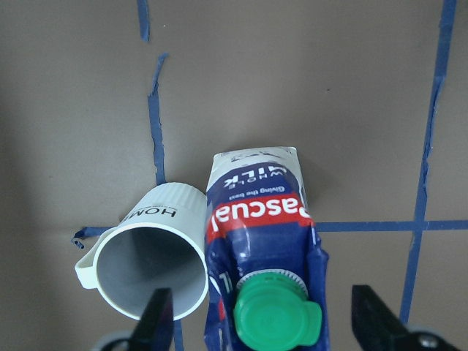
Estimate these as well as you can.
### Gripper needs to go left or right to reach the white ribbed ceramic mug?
Left

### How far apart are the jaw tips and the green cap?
24 millimetres

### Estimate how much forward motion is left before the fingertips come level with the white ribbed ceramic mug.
148 millimetres

